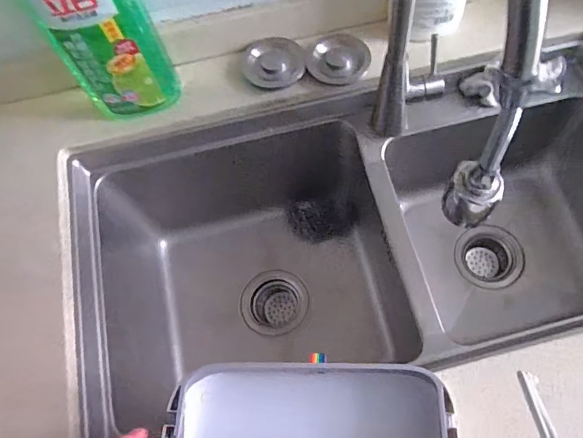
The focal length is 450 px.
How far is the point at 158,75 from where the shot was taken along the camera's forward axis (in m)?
0.581

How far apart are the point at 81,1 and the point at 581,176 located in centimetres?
66.3

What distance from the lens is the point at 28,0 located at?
1.566 ft

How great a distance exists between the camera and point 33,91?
666mm

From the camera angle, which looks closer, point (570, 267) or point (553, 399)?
point (553, 399)

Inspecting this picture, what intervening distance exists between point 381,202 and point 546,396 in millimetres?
294

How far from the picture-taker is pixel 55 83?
2.207 ft

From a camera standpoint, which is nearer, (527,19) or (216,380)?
(527,19)

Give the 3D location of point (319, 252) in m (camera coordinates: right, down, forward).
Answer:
(0.049, 0.058, 0.740)

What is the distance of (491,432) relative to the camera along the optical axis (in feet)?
1.255

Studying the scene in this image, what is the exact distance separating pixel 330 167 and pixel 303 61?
167 millimetres

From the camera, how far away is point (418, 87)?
555 millimetres

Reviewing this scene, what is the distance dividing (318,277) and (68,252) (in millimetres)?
353

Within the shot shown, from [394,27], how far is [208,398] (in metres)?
0.420

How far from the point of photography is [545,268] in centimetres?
67.6

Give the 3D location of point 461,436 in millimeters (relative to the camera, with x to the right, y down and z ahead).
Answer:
(158, 202, 381)

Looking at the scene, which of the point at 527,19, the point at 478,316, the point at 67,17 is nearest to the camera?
the point at 527,19

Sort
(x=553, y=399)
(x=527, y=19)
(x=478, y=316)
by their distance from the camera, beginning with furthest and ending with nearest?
(x=478, y=316) → (x=553, y=399) → (x=527, y=19)

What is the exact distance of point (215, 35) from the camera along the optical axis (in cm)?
62.0

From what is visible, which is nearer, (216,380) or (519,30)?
(519,30)

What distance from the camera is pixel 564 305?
649 mm

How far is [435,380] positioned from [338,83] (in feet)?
1.308

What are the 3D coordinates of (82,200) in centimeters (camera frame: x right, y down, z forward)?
(-25.7, -1.8, 60.1)
